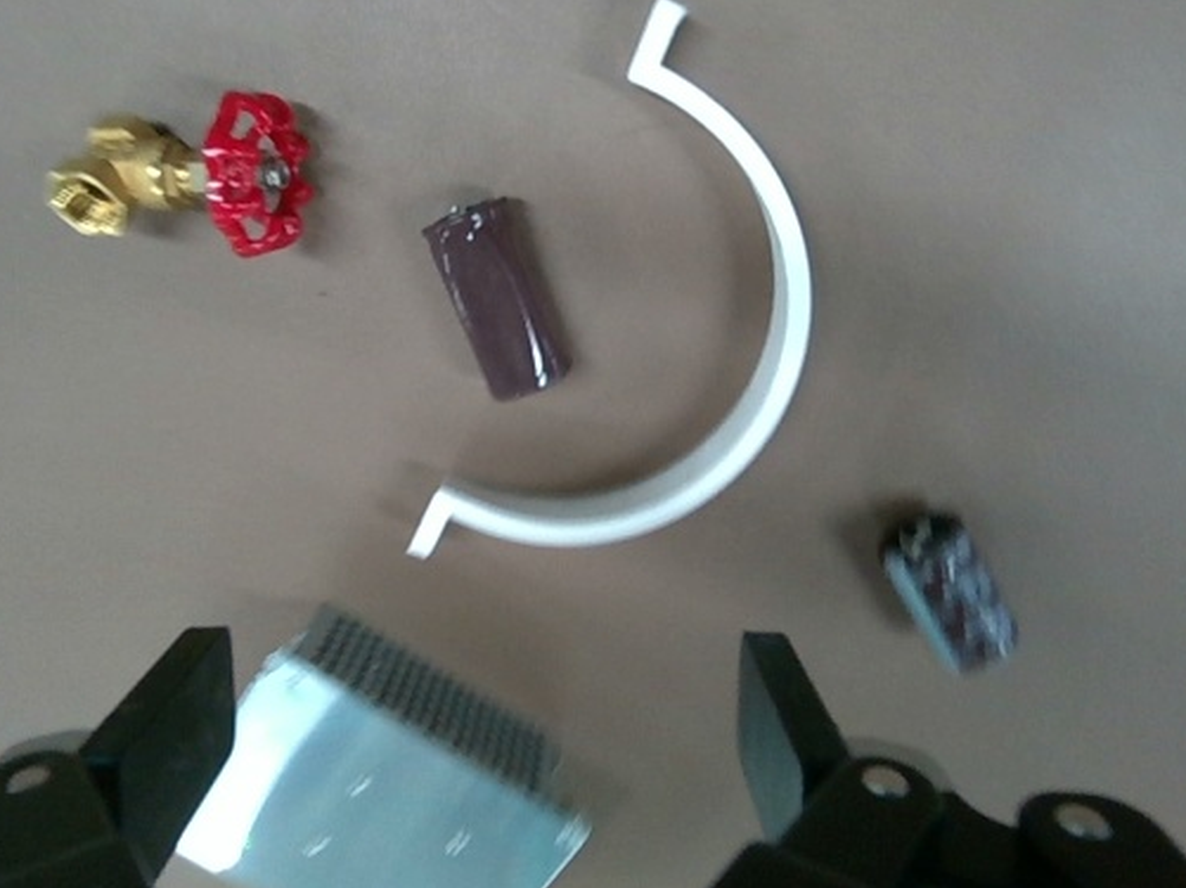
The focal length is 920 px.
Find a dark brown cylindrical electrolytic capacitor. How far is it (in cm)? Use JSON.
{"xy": [479, 240], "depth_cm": 29.5}
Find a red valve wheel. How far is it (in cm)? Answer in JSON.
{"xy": [254, 150], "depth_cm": 27.0}
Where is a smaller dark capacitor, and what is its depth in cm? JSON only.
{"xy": [931, 560], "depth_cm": 30.5}
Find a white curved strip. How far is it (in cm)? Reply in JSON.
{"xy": [626, 512], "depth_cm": 31.5}
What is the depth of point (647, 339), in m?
0.316
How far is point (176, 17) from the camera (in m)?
0.300
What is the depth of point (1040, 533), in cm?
32.4
